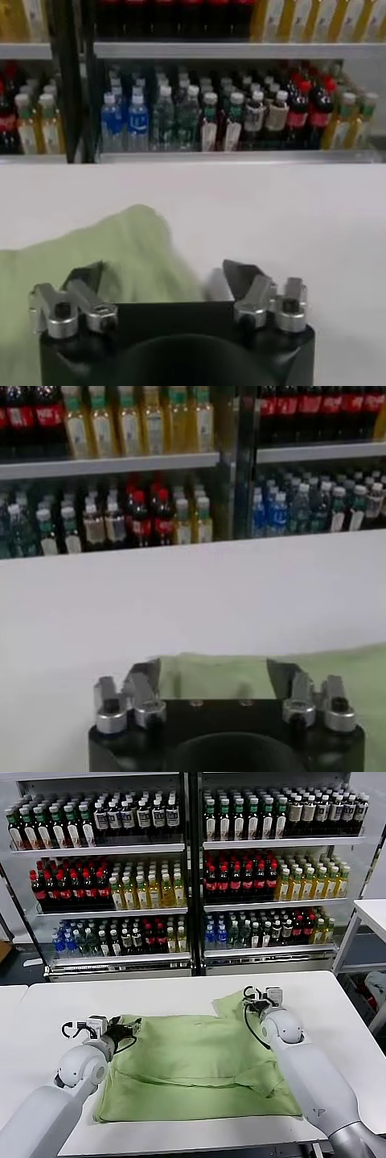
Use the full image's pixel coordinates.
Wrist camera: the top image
How far into the scene is the spot at (x=39, y=223), counting from the camera?
A. 0.260 m B. 0.551 m
A.
How far into the scene is the spot at (x=379, y=137), counting from the camera?
A. 1.164 m B. 0.829 m
A.
How far into the scene is the spot at (x=192, y=205), counting from the camera?
A. 0.156 m B. 0.082 m C. 0.043 m D. 0.296 m
D.
